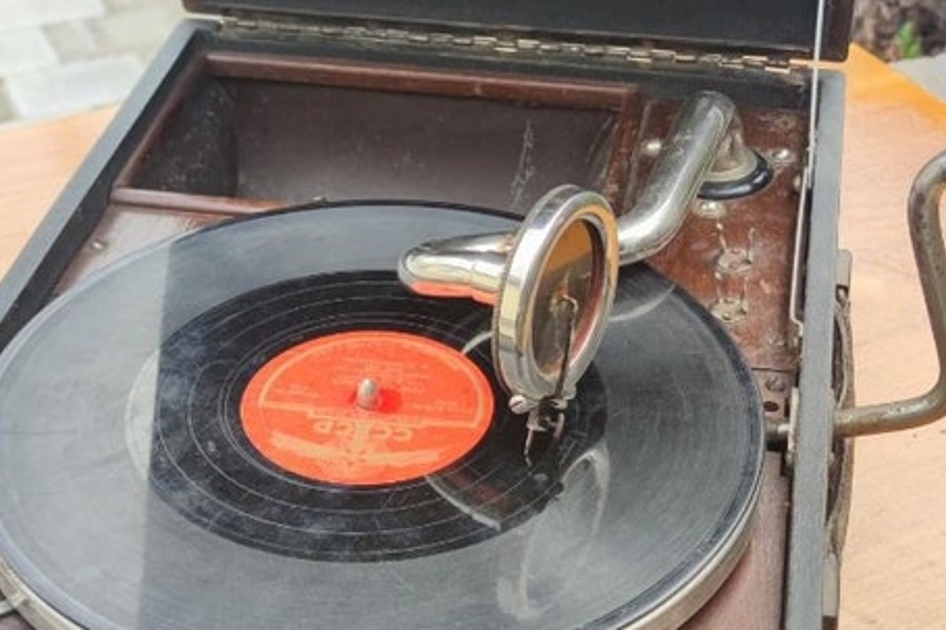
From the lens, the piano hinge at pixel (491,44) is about 1.096 metres away.
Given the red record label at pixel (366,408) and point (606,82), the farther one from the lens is point (606,82).
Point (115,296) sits 0.922 metres from the camera.
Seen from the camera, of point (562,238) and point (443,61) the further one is point (443,61).
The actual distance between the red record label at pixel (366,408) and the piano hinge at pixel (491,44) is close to 0.257 metres.
